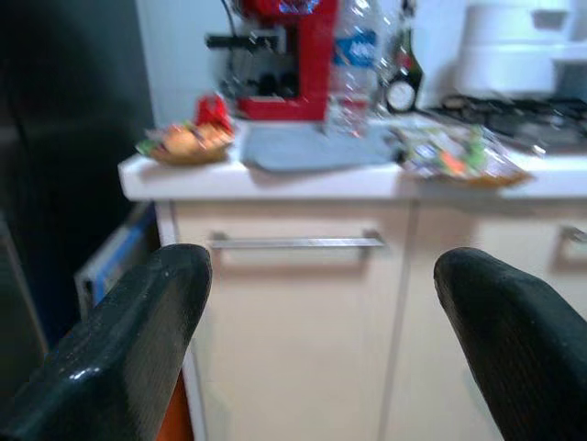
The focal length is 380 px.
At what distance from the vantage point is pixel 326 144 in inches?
18.86

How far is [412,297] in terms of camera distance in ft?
1.77

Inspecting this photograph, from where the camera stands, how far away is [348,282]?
1.727ft

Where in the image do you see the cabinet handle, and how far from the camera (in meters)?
[294, 243], 0.488 meters

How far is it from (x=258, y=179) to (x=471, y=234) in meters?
0.29

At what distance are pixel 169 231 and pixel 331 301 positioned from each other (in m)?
0.24

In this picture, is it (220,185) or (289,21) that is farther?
(289,21)

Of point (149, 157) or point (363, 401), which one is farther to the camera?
point (363, 401)

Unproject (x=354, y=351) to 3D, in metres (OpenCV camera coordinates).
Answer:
(0.095, 0.202, 0.585)

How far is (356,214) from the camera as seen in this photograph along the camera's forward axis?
479mm

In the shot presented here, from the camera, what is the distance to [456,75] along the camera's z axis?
784 millimetres

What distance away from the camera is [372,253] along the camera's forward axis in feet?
1.66

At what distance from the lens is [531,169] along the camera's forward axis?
438mm

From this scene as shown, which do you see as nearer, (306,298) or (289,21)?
(306,298)

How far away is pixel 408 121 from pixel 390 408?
501 millimetres

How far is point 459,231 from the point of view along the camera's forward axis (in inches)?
19.27

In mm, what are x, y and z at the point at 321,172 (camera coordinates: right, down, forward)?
(33, -58, 440)

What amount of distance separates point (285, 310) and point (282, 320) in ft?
0.06
